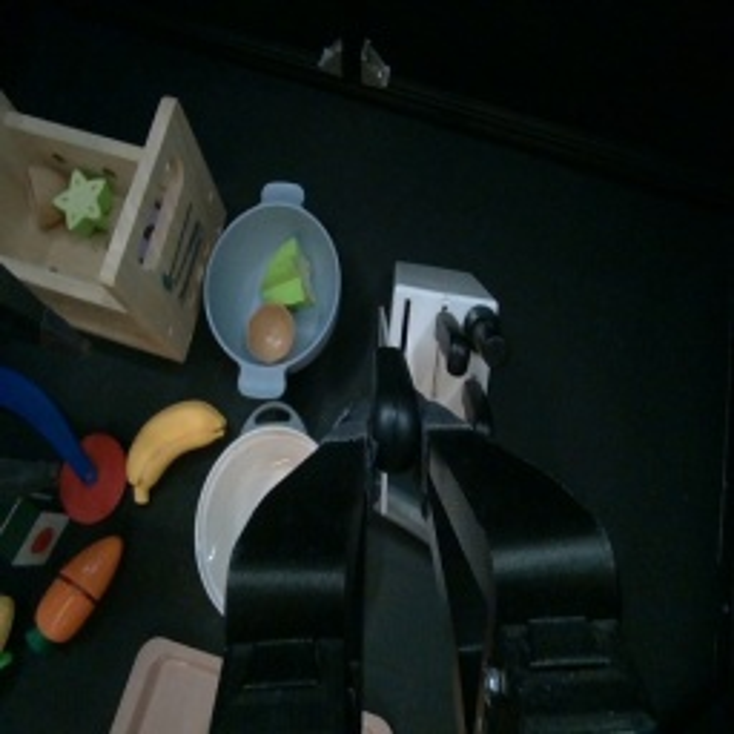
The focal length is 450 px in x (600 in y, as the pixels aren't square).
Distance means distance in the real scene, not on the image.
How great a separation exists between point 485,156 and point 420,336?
241 mm

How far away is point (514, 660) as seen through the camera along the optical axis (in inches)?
2.68

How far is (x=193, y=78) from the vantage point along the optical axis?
47.9cm

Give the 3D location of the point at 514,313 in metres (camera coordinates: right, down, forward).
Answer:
(0.143, -0.039, 0.432)

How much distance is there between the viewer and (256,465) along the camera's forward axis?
0.370 m

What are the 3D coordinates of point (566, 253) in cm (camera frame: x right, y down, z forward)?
(19.9, -8.5, 44.5)

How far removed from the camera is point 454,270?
1.378ft

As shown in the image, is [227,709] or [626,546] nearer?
[227,709]

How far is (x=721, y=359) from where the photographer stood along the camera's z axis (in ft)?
1.370

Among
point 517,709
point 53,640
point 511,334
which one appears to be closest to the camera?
point 517,709

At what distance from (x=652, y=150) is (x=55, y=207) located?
0.578 metres

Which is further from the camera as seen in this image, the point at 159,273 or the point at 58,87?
the point at 58,87

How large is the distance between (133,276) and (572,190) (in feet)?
1.352

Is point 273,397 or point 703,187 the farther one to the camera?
point 703,187

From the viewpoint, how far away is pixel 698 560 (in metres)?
0.381

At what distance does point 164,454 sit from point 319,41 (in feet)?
1.094

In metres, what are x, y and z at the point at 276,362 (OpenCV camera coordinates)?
(-0.076, -0.003, 0.386)

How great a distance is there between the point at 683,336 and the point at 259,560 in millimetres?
476

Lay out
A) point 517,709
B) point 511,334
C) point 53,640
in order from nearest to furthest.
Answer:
1. point 517,709
2. point 53,640
3. point 511,334

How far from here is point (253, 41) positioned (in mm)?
466

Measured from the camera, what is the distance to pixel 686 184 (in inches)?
17.75

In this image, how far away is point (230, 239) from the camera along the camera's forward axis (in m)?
0.388

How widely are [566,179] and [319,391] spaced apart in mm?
302
